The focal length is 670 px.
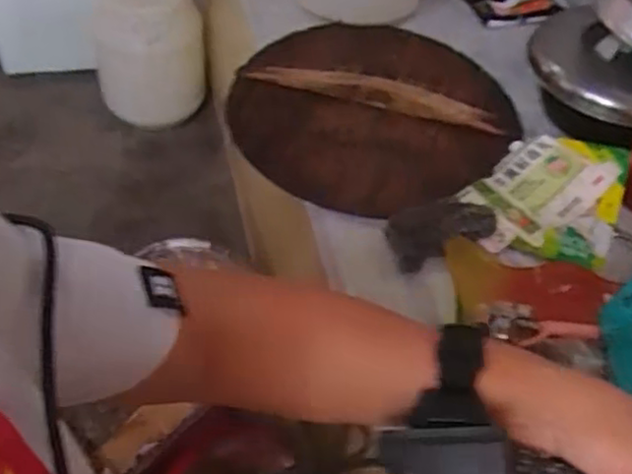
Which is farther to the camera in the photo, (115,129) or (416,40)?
(115,129)

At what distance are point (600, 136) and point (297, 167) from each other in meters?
0.38

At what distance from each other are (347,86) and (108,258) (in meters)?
0.61

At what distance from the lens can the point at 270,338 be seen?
37.1cm

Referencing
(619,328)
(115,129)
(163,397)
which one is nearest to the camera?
(163,397)

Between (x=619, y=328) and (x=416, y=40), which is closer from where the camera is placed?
(x=619, y=328)

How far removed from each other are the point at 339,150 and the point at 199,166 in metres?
1.13

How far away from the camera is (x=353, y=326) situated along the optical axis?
37.8cm

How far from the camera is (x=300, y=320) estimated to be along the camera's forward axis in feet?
1.22

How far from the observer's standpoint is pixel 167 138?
194.4 centimetres

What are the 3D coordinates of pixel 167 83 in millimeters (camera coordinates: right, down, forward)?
(-414, -431, 1863)

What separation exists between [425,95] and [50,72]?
147.3 cm

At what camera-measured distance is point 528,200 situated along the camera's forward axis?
2.628ft

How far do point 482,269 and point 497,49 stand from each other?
1.435ft

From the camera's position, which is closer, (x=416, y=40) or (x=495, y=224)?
(x=495, y=224)

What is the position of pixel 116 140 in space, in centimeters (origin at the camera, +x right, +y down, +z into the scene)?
(-60.0, -29.2, 200.6)

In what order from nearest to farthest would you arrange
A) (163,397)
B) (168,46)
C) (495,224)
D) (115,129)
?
(163,397)
(495,224)
(168,46)
(115,129)

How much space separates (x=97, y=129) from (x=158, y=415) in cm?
132.7

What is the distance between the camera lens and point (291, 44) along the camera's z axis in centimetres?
97.2

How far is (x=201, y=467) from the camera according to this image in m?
1.04

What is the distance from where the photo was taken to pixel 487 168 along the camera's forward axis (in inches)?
32.32

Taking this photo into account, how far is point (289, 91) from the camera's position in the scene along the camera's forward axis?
908mm

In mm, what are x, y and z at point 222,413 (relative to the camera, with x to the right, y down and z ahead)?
(-139, 264, 995)
